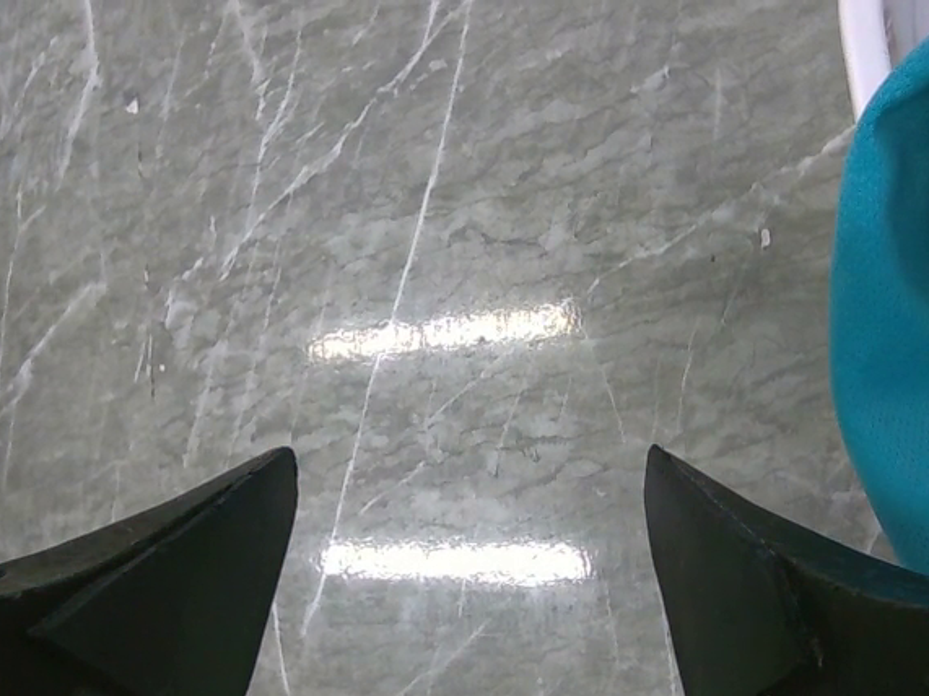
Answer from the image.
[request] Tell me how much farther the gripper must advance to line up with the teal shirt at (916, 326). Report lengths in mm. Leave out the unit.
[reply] 11
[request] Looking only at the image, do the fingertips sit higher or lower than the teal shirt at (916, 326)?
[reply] lower
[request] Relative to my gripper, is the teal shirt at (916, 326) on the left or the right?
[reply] right
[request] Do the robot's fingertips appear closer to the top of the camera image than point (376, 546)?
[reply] yes
